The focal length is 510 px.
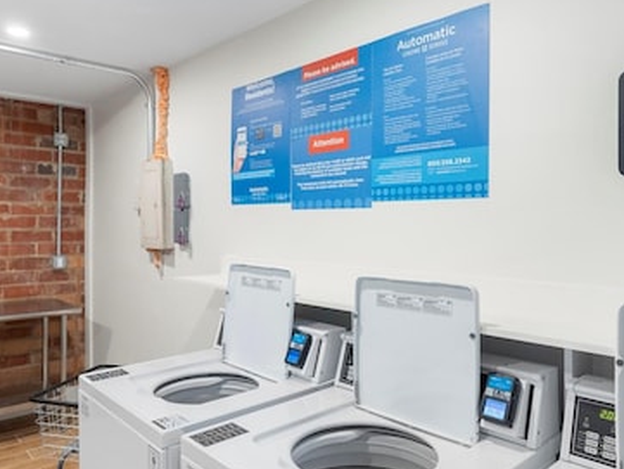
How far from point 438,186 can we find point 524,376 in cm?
64

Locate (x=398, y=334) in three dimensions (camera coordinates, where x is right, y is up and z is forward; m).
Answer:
(0.24, -0.28, 1.44)

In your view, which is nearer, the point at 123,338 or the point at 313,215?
the point at 313,215

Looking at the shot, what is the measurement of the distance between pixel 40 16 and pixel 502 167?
2026 mm

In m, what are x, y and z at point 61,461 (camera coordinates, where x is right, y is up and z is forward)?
(-1.04, -0.94, 2.11)

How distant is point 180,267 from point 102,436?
1304mm

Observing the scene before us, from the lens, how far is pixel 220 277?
2.32 m

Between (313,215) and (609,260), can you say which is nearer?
(609,260)

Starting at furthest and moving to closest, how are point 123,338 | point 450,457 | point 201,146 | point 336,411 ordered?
1. point 123,338
2. point 201,146
3. point 336,411
4. point 450,457

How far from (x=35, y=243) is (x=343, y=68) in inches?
110

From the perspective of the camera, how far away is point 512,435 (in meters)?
1.21

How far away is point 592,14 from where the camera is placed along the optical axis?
132 cm

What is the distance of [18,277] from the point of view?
141 inches

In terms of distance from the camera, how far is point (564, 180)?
4.46 feet

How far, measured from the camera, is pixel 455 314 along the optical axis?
4.35ft

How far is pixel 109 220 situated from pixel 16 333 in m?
1.03

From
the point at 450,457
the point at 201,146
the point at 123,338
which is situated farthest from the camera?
the point at 123,338

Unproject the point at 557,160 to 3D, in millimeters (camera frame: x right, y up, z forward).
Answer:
(648, 196, 1372)

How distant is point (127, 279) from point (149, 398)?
77.3 inches

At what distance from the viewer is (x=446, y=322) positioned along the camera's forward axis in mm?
1341

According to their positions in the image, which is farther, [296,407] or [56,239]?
[56,239]

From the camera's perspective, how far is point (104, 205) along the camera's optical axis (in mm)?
3640

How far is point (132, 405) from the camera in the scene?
146 cm
